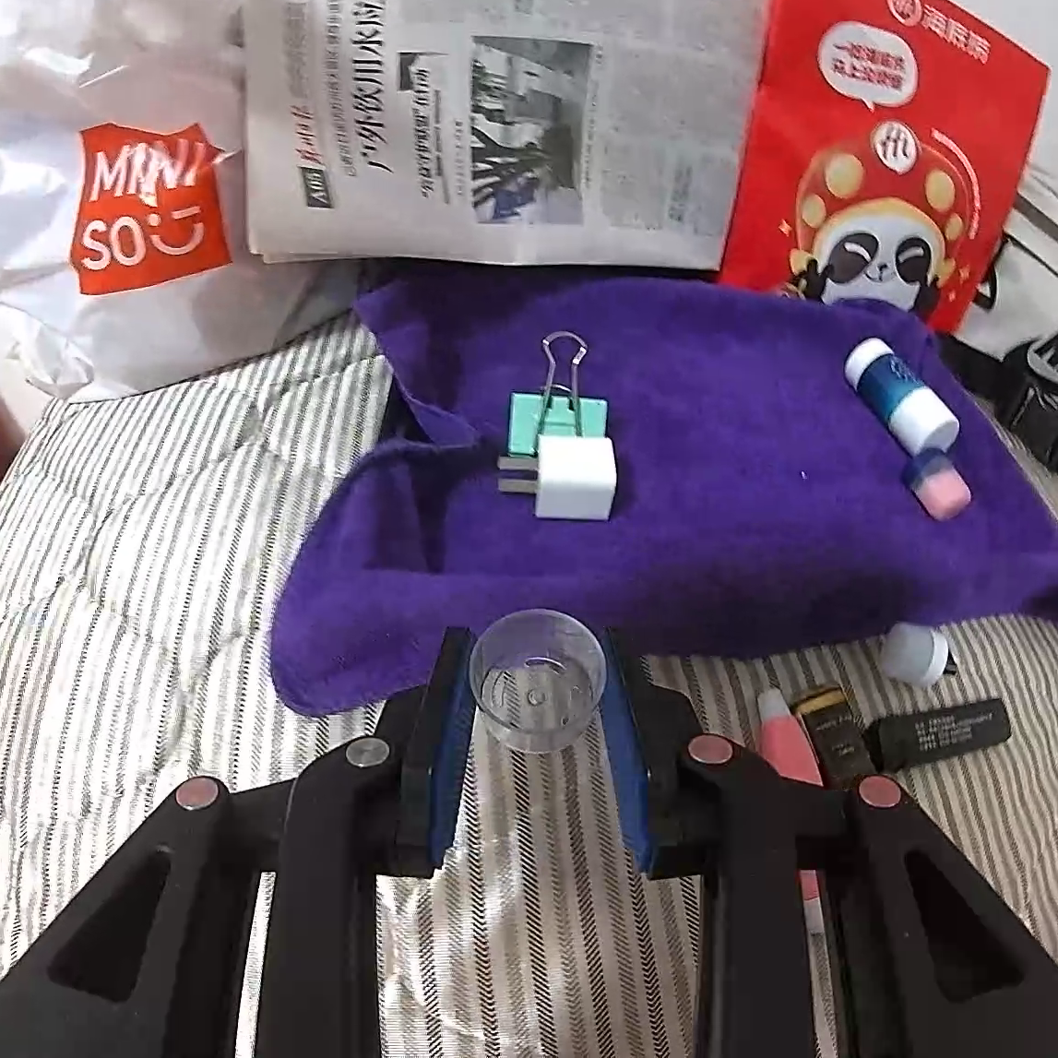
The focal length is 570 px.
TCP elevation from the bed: 58 millimeters
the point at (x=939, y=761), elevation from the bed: 0 millimeters
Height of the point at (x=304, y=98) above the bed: 150 millimeters
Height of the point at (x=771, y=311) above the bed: 31 millimeters
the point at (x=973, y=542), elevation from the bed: 0 millimeters
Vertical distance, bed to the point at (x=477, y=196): 90 millimeters
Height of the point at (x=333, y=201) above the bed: 110 millimeters
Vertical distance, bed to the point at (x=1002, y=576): 32 millimeters
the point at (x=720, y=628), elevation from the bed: 19 millimeters
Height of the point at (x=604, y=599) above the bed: 33 millimeters
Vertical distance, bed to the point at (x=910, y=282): 63 millimeters
